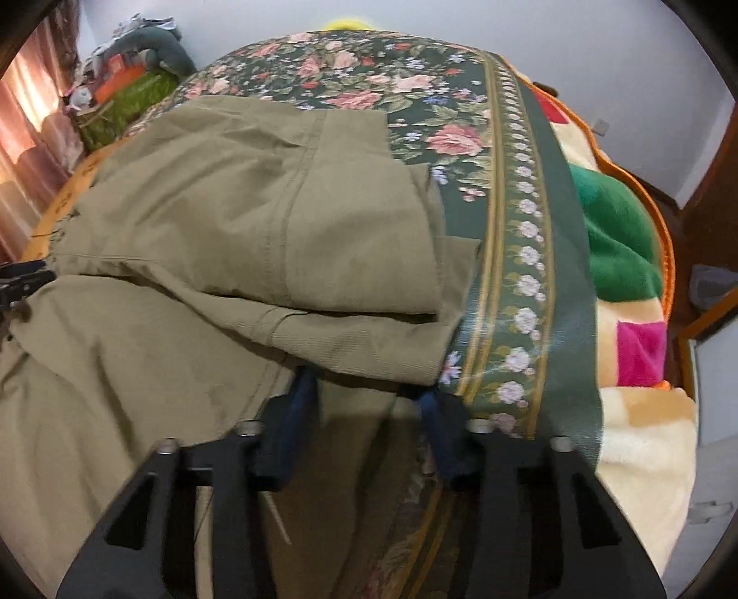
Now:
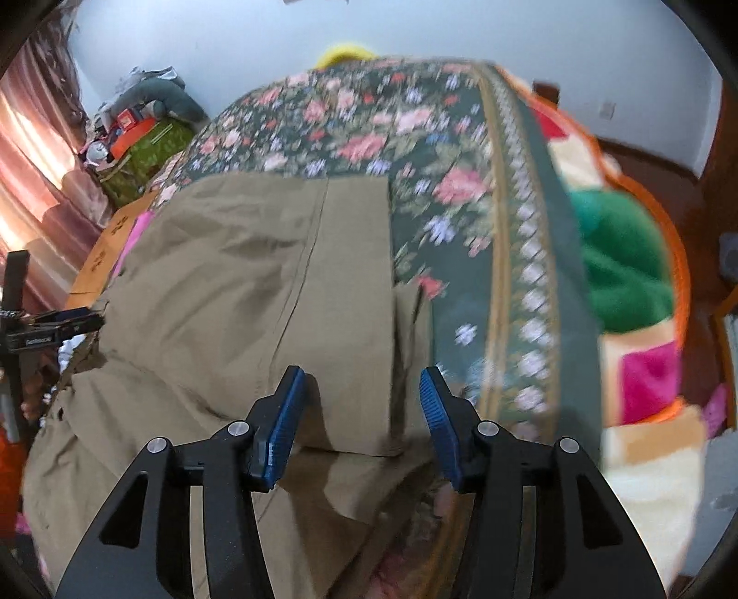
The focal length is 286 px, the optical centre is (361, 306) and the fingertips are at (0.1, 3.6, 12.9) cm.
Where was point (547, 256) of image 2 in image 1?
[545, 217]
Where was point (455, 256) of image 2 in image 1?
[451, 198]
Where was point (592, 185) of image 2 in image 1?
[588, 167]
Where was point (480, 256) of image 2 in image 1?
[476, 202]
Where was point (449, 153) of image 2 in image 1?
[446, 113]
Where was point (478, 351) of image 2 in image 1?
[470, 303]
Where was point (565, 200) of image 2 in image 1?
[563, 170]
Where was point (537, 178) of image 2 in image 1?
[535, 146]
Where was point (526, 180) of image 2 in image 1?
[524, 146]
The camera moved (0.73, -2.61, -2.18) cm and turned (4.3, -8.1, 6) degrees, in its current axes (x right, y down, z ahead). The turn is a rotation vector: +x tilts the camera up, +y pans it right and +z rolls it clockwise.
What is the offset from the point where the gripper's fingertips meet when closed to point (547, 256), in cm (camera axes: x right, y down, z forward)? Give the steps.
Same point in image 1: (545, 217)
Lens distortion: too large to triangulate
Estimated depth ≈ 14.5 cm
Right of the camera ≈ 11.3 cm
Down from the camera ≈ -3.0 cm
From the fingertips = (right, down, depth) − fingertips = (11.3, -3.0, 14.5) − (0.1, 3.6, 12.9) = (11.2, -6.6, 1.6) cm
Would the fingertips close on that exact spot? no
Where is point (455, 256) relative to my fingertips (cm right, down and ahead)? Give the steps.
Same point in image 1: (451, 198)
Lens distortion: too large to triangulate
Estimated depth ≈ 17.3 cm
Right of the camera ≈ 6.0 cm
Down from the camera ≈ -3.1 cm
From the fingertips = (right, down, depth) − fingertips = (6.0, -3.1, 17.3) − (0.1, 3.6, 12.9) = (5.9, -6.7, 4.4) cm
Would the fingertips close on that exact spot? no
